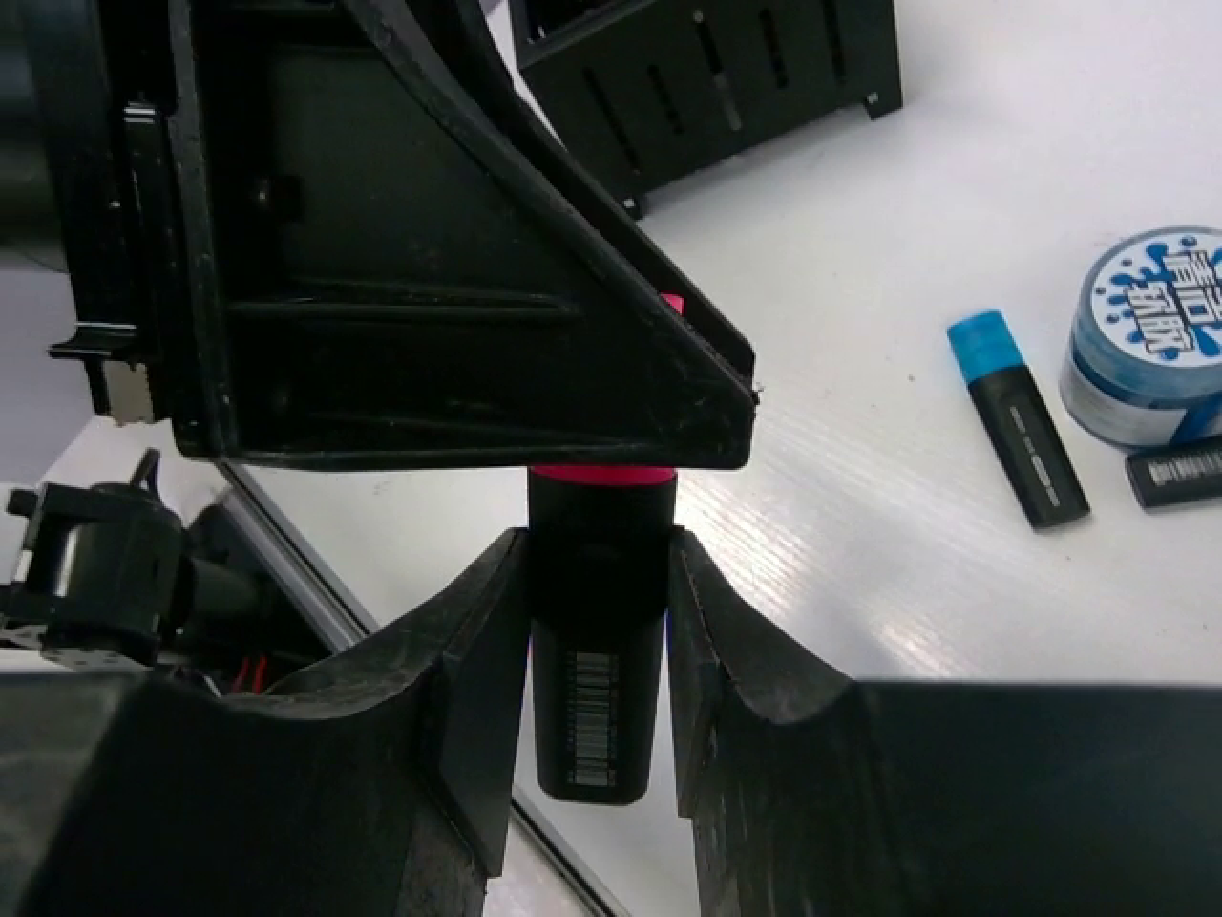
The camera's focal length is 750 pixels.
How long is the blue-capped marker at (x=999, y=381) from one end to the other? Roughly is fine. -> 103 millimetres
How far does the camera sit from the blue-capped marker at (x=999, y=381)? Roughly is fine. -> 338 millimetres
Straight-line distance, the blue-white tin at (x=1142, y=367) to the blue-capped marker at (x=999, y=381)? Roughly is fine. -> 71 millimetres
